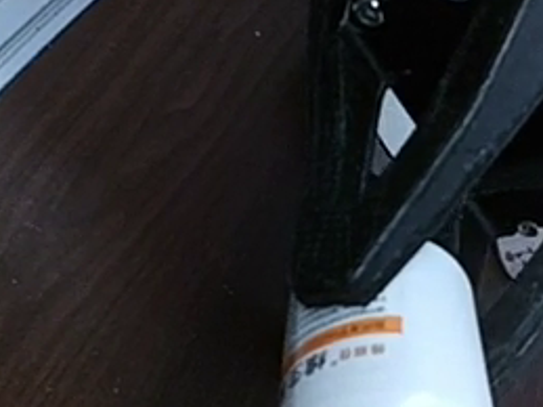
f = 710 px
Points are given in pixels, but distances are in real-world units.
The segment joining the point at <91, 215> and the point at <206, 294> has a length of 9.4 cm.
The point at <78, 133> appears at a camera distance of 41.9 cm.
Straight-line distance, the point at <535, 345> to the point at <143, 271>: 33.3 cm.
Measured from the camera, the closer of the point at <535, 345> and the point at <206, 294> is the point at <535, 345>.
Looking at the point at <49, 74> and the point at <464, 103>, the one further back is the point at <49, 74>.
The distance between the camera and the point at <143, 271> comes out to 43.1 cm.
